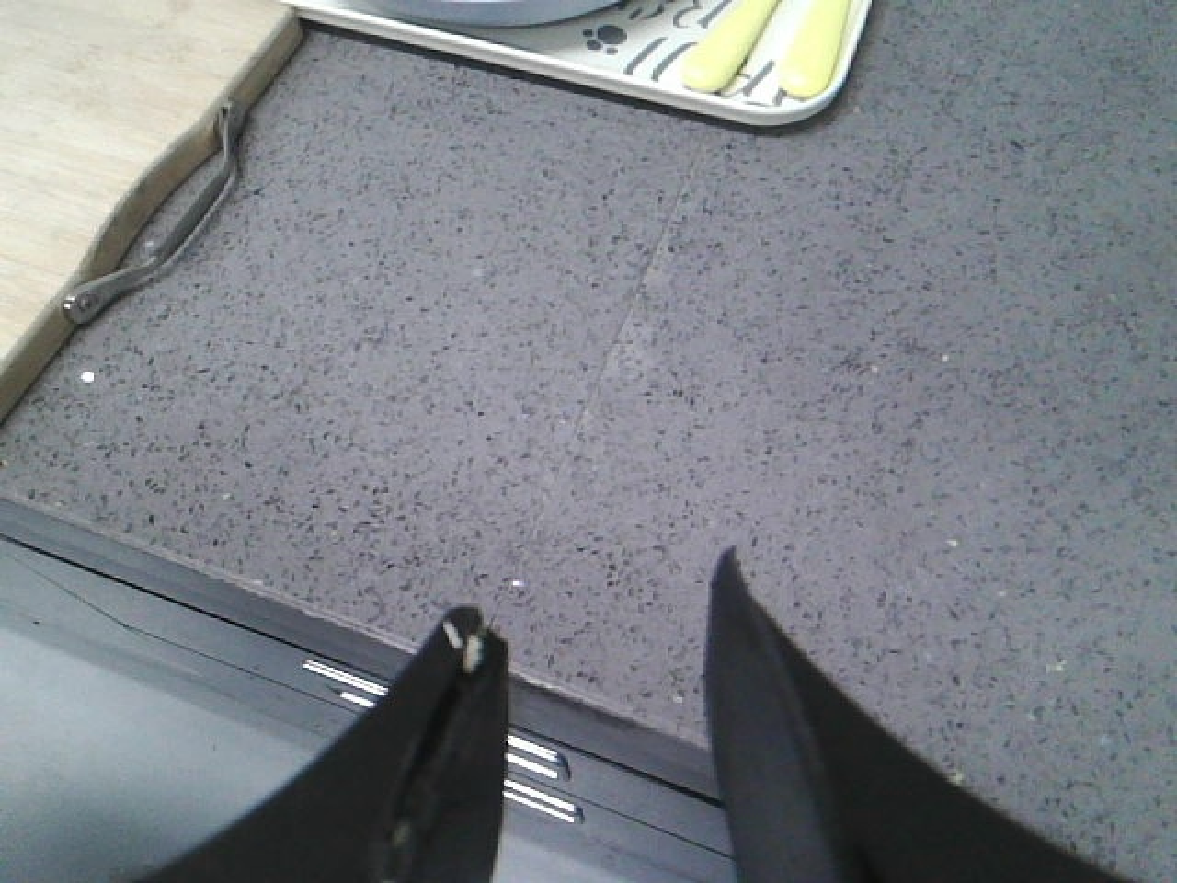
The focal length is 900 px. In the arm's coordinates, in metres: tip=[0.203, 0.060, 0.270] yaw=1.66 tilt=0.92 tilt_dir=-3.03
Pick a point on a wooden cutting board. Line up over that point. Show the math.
Wooden cutting board: at (116, 87)
Going straight down, the gripper lands at: (630, 842)
Gap right in the image ≈ -0.203 m
Gap up in the image ≈ 0.292 m
Image right, in the arm's axes = (cos(yaw), sin(yaw)) = (cos(1.66), sin(1.66)) = (-0.089, 0.996)
Image up, in the arm's axes = (-sin(yaw), cos(yaw)) = (-0.996, -0.089)
Move = gap right × image right + gap up × image up = -0.203 × (-0.089, 0.996) + 0.292 × (-0.996, -0.089) = (-0.273, -0.228) m
Goal = tip + move = (0.203, 0.060) + (-0.273, -0.228) = (-0.070, -0.168) m
Distance to move = √((-0.273)² + (-0.228)²) = 0.356 m
Lined up before moving (within 0.02 m)? 0.356 ≥ 0.02, so no
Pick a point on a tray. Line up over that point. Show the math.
Tray: at (622, 50)
Going straight down, the gripper lands at: (630, 842)
Gap right in the image ≈ 0.010 m
Gap up in the image ≈ 0.318 m
Image right, in the arm's axes = (cos(yaw), sin(yaw)) = (cos(1.66), sin(1.66)) = (-0.089, 0.996)
Image up, in the arm's axes = (-sin(yaw), cos(yaw)) = (-0.996, -0.089)
Move = gap right × image right + gap up × image up = 0.010 × (-0.089, 0.996) + 0.318 × (-0.996, -0.089) = (-0.318, -0.018) m
Goal = tip + move = (0.203, 0.060) + (-0.318, -0.018) = (-0.115, 0.042) m
Distance to move = √((-0.318)² + (-0.018)²) = 0.319 m
Lined up before moving (within 0.02 m)? 0.319 ≥ 0.02, so no
